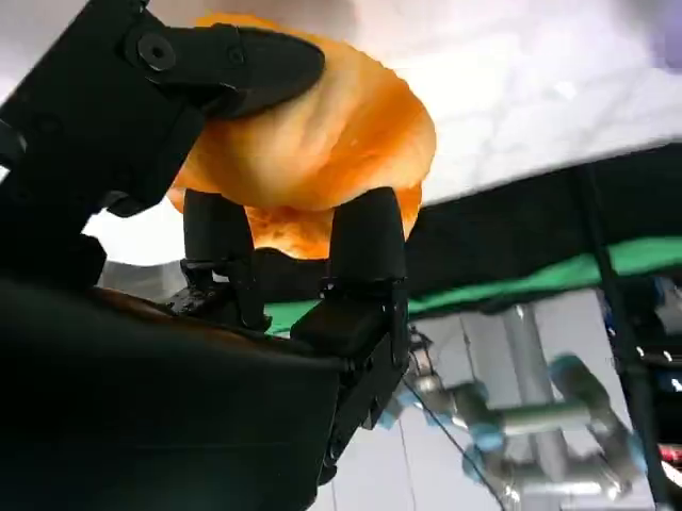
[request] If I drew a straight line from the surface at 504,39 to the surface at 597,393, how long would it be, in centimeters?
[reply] 127.0 cm
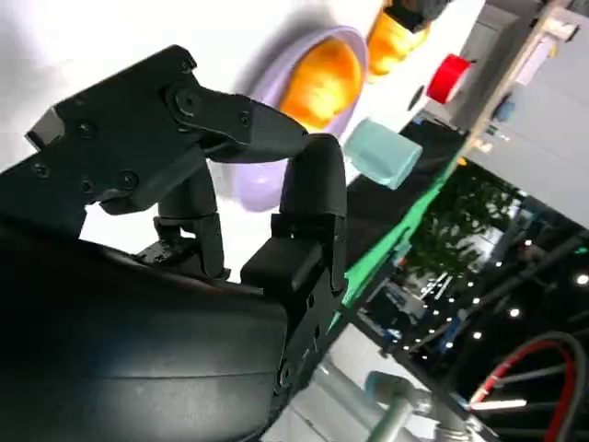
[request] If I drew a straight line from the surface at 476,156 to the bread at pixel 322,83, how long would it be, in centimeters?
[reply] 280.9 cm
